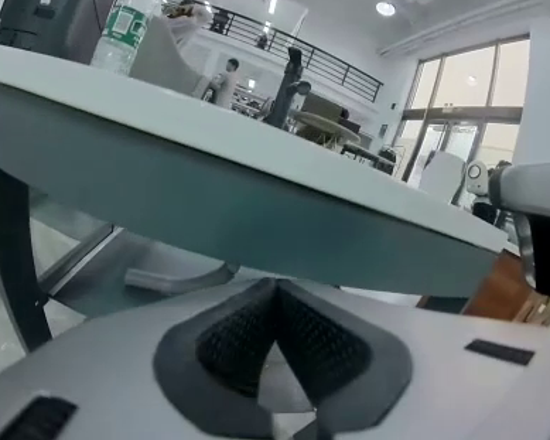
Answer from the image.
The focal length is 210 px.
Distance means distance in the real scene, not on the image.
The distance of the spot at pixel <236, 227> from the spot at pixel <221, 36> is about 21 feet.
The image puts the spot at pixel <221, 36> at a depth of 14 feet.
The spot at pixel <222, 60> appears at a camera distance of 15 feet.
